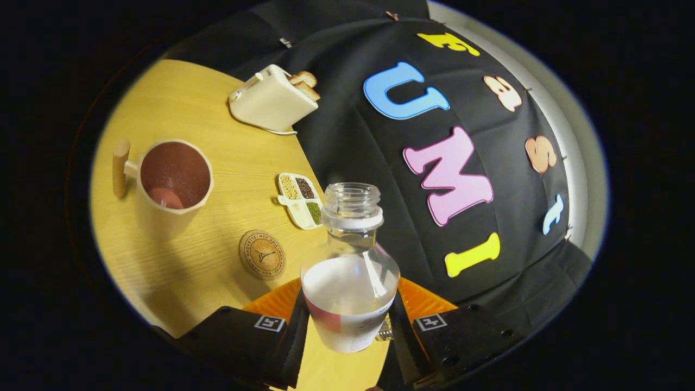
**Which one is closer to the lens, pixel 438,107 or pixel 216,122, in this image?
[A] pixel 438,107 [B] pixel 216,122**
B

**Does the cream toaster at pixel 271,100 appear deeper in the image than the round wooden coaster at pixel 262,254?
[A] Yes [B] No**
A

**Pixel 259,103 — depth?
[A] 3 cm [B] 14 cm [C] 6 cm [D] 30 cm**
D

**Which one is closer up, pixel 349,246 or pixel 380,81?
[A] pixel 380,81 [B] pixel 349,246**
B

**Depth of pixel 327,248 from the viewer?
[A] 3 cm [B] 6 cm [C] 10 cm**
C

**How far is it from the round wooden coaster at pixel 262,254 over to the cream toaster at pixel 271,100?
[A] 13 cm [B] 21 cm [C] 36 cm**
C

**Estimate the distance between the camera and pixel 307,119.
[A] 63 cm [B] 37 cm [C] 190 cm [D] 110 cm**
A

